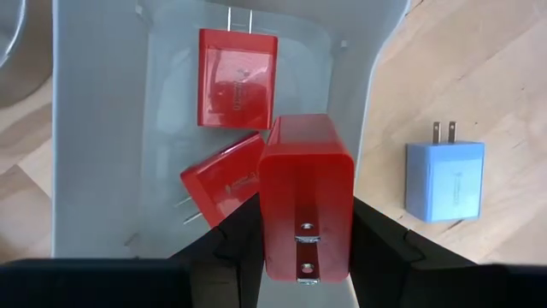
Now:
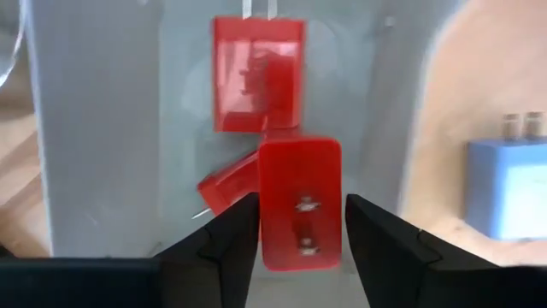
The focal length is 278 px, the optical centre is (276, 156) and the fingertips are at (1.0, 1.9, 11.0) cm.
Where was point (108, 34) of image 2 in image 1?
[109, 36]
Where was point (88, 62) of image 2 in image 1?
[94, 58]
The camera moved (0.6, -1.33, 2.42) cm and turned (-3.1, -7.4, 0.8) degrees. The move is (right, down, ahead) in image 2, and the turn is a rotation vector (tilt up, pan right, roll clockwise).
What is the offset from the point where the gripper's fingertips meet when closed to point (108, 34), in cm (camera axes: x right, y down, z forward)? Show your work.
Match in image 1: (109, 36)
Lens distortion: small
With the camera's turn undone = (109, 36) rotated by (3.1, 7.4, -0.8) degrees = (150, 28)
Shift in x = 150 − 108 = 42 px
Pixels from centre = 150 − 276 = -126 px
Depth = (focal length × move right − pixels from centre × move ahead) / shift = (278 × 0.6 − (-126) × 2.42) / 42 = (166.8 − (-304.92)) / 42 = 471.72 / 42 = 11.2 cm
Right of the camera ≈ -6.9 cm
Down from the camera ≈ -5.0 cm
Offset = (right, down, depth) − fingertips = (-6.9, -5.0, 11.2) − (1.0, 1.9, 11.0) = (-7.9, -6.9, 0.2) cm
If I closed now, would that point be between the fingertips? no
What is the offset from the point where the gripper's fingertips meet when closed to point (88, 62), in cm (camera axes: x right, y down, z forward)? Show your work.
Match in image 1: (94, 58)
Lens distortion: small
With the camera's turn undone = (94, 58) rotated by (3.1, 7.4, -0.8) degrees = (137, 51)
Shift in x = 137 − 88 = 49 px
Pixels from centre = 137 − 276 = -139 px
Depth = (focal length × move right − pixels from centre × move ahead) / shift = (278 × 0.6 − (-139) × 2.42) / 49 = (166.8 − (-336.38)) / 49 = 503.18 / 49 = 10.3 cm
Right of the camera ≈ -7.1 cm
Down from the camera ≈ -3.6 cm
Offset = (right, down, depth) − fingertips = (-7.1, -3.6, 10.3) − (1.0, 1.9, 11.0) = (-8.1, -5.5, -0.7) cm
If I closed now, would that point be between the fingertips? no
